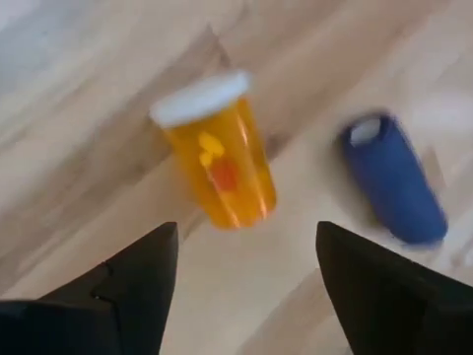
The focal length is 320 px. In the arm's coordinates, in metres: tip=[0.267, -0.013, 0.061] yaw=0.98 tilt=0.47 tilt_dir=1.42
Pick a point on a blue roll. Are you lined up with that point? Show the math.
Blue roll: at (379, 154)
Going straight down, the gripper lands at: (181, 194)
Error right in the picture ≈ 0.114 m
Error up in the picture ≈ 0.021 m
Picture right, in the arm's axes = (cos(yaw), sin(yaw)) = (cos(0.98), sin(0.98)) = (0.557, 0.830)
Picture up, in the arm's axes = (-sin(yaw), cos(yaw)) = (-0.830, 0.557)
Move = error right * picture right + error up * picture up = 0.114 * (0.557, 0.830) + 0.021 * (-0.830, 0.557) = (0.046, 0.106) m
Goal = tip + move = (0.267, -0.013) + (0.046, 0.106) = (0.313, 0.093) m
Distance to move = sqrt(0.046^2 + 0.106^2) = 0.116 m
Lined up (within 0.02 m)? 0.116 >= 0.02, so no
